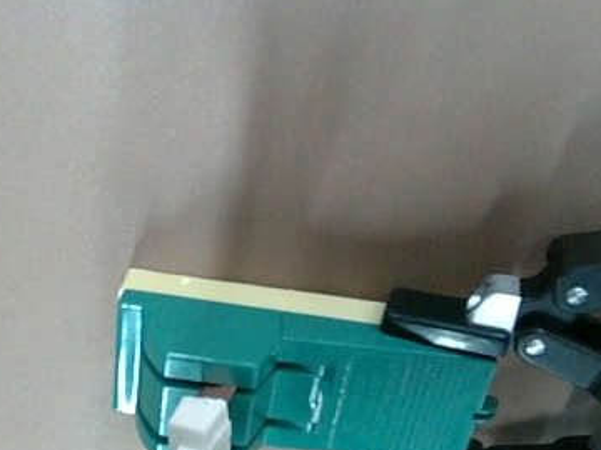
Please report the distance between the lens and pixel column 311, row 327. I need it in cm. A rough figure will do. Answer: 20 cm.
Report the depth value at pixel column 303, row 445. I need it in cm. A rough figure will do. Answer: 21 cm.
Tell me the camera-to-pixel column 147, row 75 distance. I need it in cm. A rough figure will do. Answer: 19 cm.
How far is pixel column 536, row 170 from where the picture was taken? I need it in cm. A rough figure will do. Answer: 21 cm.
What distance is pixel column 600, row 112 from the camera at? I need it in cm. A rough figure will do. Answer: 21 cm.
